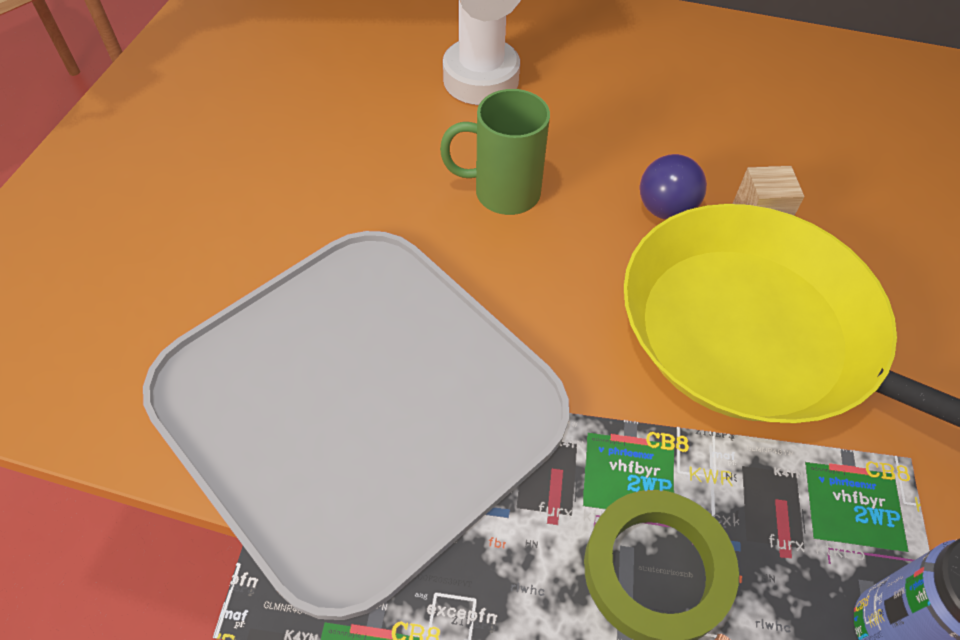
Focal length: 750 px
What is the distance between the camera and the tray at (354,419)? 25.6 inches
camera to the spot at pixel (243,301) distance pls 27.9 inches
How far away does the pan at (767,318) sit from the point where this was shot? 28.3 inches
Depth estimate for the mug at (503,155), please. 28.6 inches
Which sits in front relative to the camera, the spot at pixel (522,363) or the spot at pixel (704,89)? The spot at pixel (522,363)
